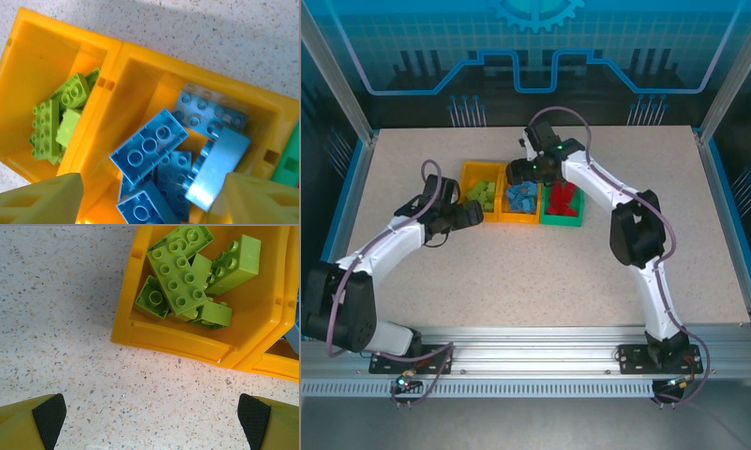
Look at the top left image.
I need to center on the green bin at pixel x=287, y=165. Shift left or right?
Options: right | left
right
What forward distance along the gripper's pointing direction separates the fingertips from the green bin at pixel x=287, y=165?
0.8 centimetres
